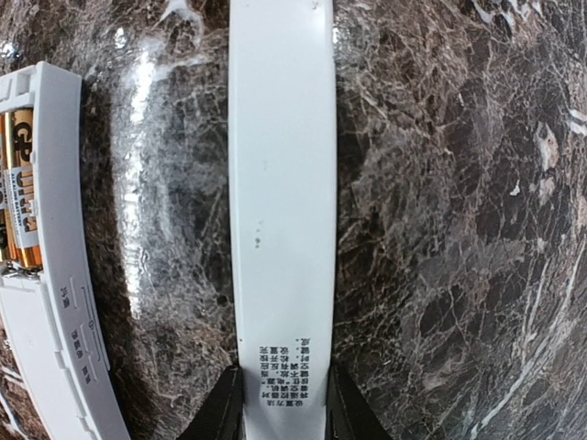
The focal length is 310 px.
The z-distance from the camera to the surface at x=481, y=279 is 9.0 centimetres.
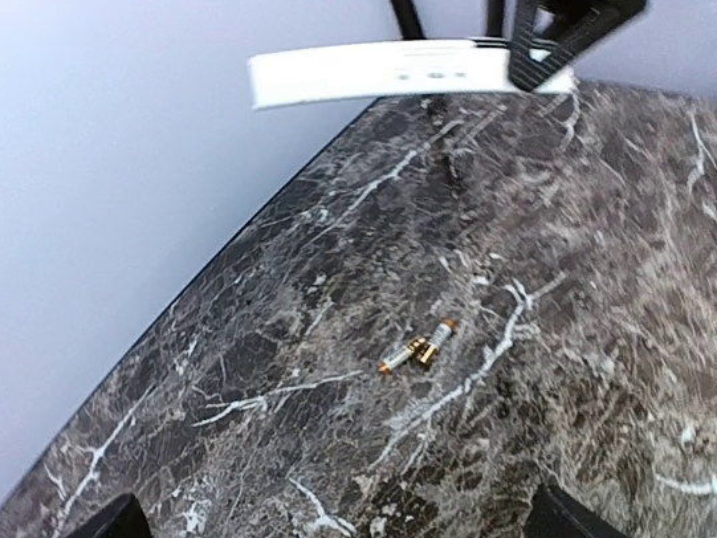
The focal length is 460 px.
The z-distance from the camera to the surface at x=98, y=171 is 45.4 centimetres.
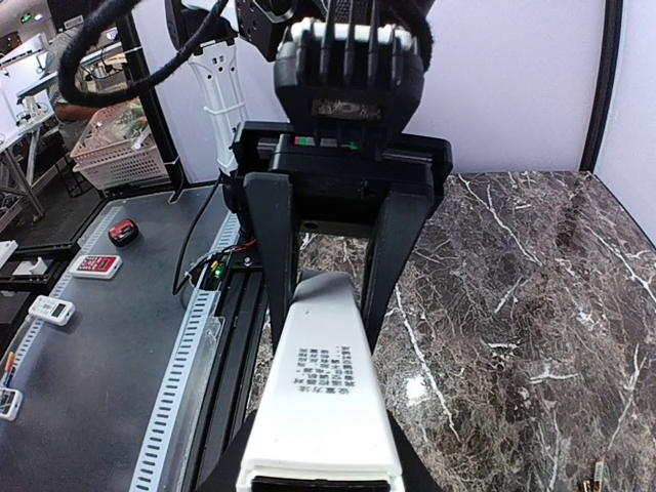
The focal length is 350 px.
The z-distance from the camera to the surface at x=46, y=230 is 241.2 centimetres.
